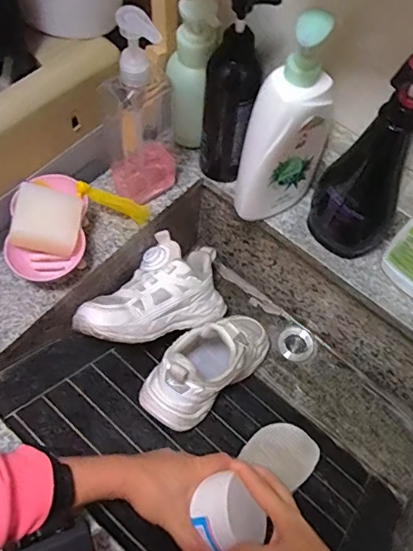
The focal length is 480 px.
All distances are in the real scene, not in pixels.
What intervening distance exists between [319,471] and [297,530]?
28.6cm

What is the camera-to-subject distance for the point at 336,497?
2.164 ft

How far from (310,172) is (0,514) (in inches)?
20.00

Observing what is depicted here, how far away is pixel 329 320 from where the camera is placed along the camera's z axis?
75.4 centimetres

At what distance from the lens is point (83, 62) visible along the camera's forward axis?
0.59 metres

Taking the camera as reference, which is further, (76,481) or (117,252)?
(117,252)

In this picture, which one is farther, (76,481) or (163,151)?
(163,151)

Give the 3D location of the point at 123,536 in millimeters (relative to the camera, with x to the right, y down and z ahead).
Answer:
(-85, 268, 496)

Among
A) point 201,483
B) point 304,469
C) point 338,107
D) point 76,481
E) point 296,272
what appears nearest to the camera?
point 76,481

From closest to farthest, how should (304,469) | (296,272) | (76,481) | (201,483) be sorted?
(76,481), (201,483), (304,469), (296,272)

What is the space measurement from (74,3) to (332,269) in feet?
1.49

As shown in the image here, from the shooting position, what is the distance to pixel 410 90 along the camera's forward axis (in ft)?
1.49

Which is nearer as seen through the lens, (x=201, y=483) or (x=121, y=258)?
(x=201, y=483)

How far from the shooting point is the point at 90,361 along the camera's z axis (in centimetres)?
66.7

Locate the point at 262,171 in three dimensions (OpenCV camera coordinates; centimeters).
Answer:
(6.6, -12.2, 56.9)

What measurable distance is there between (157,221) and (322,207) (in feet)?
0.75

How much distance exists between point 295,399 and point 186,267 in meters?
0.28

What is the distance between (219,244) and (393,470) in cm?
44.4

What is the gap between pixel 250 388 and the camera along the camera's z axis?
751mm

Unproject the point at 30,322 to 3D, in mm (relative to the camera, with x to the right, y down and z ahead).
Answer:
(-212, 56, 586)

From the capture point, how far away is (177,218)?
799 millimetres

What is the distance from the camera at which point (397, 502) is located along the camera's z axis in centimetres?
69.6

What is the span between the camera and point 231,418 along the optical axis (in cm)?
69.0
